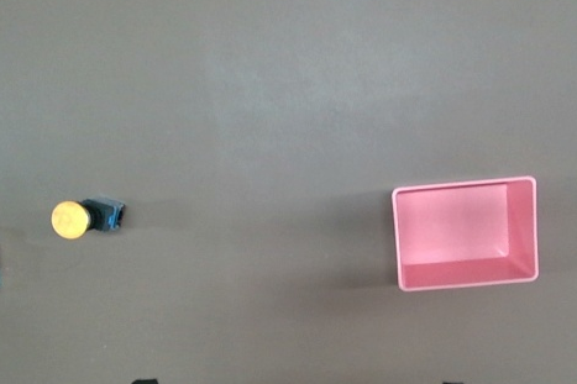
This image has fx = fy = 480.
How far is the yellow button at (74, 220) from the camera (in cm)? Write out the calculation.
Real size: about 3.9 cm
Opposite edges: (52, 220), (90, 220)
Size in pixels = 90 - 52 = 38 px
Depth = focal length * real size / size in pixels = 480 * 3.9 / 38 = 49.3 cm
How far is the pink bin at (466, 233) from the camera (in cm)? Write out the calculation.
Real size: about 15.2 cm
Opposite edges: (396, 239), (535, 228)
Size in pixels = sqrt((535 - 396)^2 + (239 - 228)^2) = 139 px
Depth = focal length * real size / size in pixels = 480 * 15.2 / 139 = 52.5 cm
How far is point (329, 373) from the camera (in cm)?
59.1
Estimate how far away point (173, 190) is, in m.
0.561
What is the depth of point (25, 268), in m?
0.583
